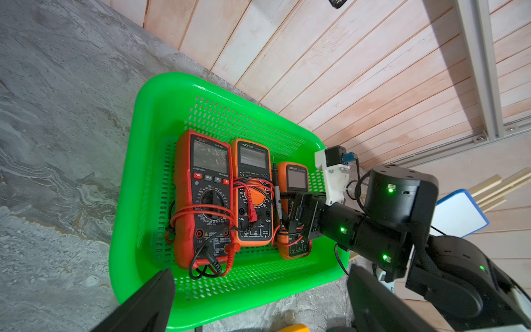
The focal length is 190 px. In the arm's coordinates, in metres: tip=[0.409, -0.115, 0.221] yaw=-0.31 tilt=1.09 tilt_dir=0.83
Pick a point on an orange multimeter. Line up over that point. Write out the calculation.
Orange multimeter: at (297, 178)
Spot straight below the gripper: (161, 272)
Error right in the image ≈ 0.202 m
Error up in the image ≈ 0.155 m
Image right, in the arm's axes = (cos(yaw), sin(yaw)) = (cos(-0.31), sin(-0.31)) = (0.952, -0.305)
Image up, in the arm's axes = (-sin(yaw), cos(yaw)) = (0.305, 0.952)
Move = error right × image right + error up × image up = 0.202 × (0.952, -0.305) + 0.155 × (0.305, 0.952) = (0.240, 0.086) m
Target = tip + move = (0.409, -0.115) + (0.240, 0.086) = (0.649, -0.029) m
Distance to move = √(0.240² + 0.086²) = 0.255 m
Lined up to begin with (within 0.02 m)? 0.255 ≥ 0.02, so no
